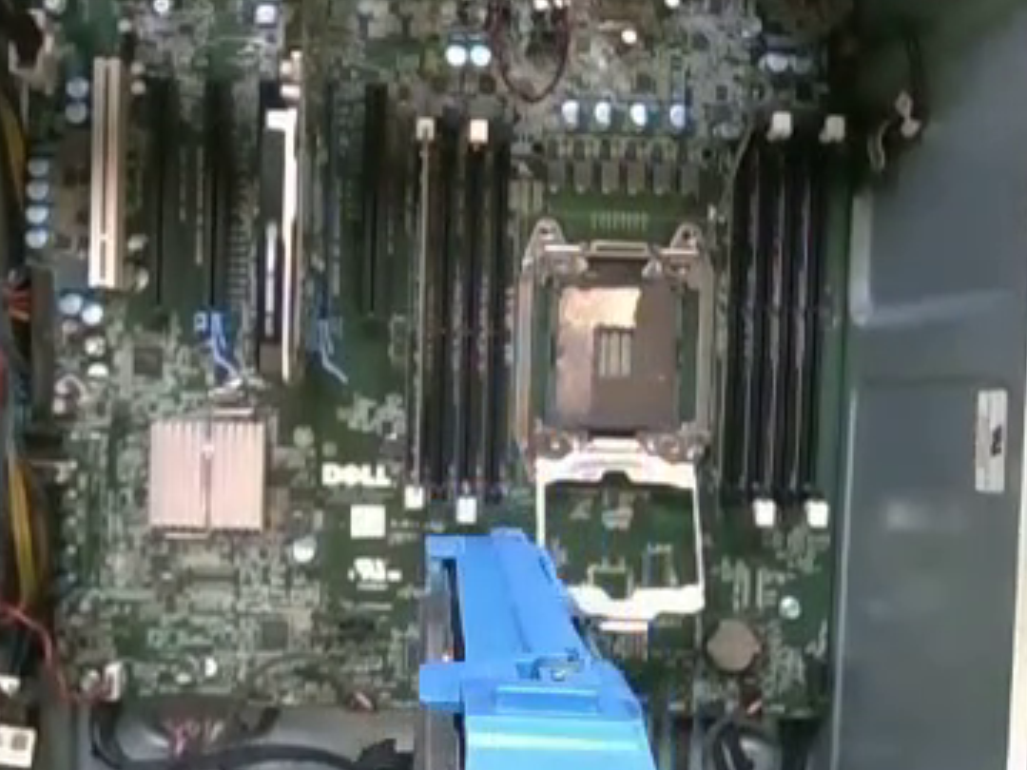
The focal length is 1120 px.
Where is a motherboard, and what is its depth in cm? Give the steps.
Location: (460, 249)
Edge pixels: (32, 332), (840, 332)
Span in pixels = 840 - 32 = 808 px
True span ≈ 31.4 cm
Distance = focal length · true span / span in pixels = 1120 · 31.4 / 808 = 43.5 cm
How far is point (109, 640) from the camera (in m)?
0.442
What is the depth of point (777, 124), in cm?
41.9
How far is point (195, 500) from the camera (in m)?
0.432
